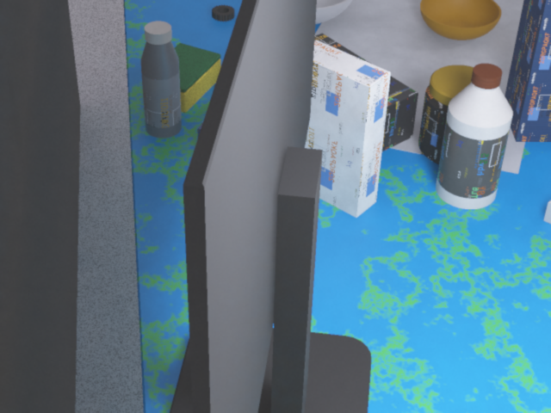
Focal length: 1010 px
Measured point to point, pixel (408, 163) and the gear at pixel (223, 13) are 401 mm apart.
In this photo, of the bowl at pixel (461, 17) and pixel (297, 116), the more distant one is the bowl at pixel (461, 17).
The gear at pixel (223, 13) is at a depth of 1416 mm.
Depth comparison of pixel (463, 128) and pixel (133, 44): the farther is pixel (133, 44).
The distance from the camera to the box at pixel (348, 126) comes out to 1032 mm.
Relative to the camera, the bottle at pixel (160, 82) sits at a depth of 1148 mm.
